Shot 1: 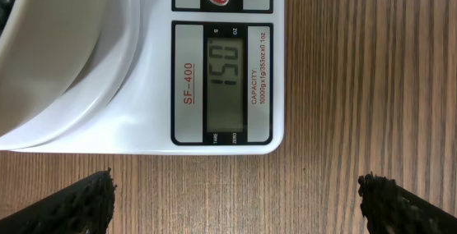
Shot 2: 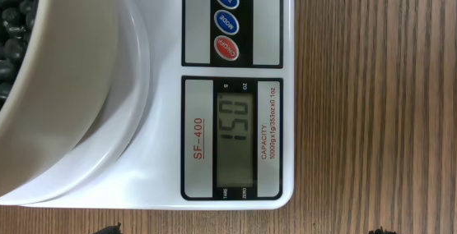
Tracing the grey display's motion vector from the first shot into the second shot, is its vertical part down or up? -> down
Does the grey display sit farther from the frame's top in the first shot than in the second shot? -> no
